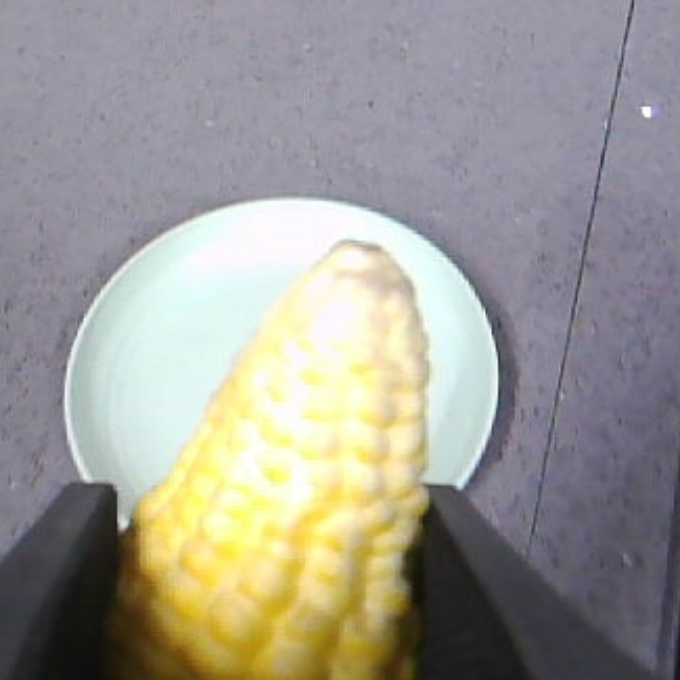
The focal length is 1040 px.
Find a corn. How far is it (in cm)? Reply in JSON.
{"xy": [262, 616], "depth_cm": 9.9}
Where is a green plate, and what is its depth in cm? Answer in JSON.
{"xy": [162, 335], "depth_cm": 50.5}
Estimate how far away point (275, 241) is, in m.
0.523
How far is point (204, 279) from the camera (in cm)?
52.0
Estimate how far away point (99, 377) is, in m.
0.487
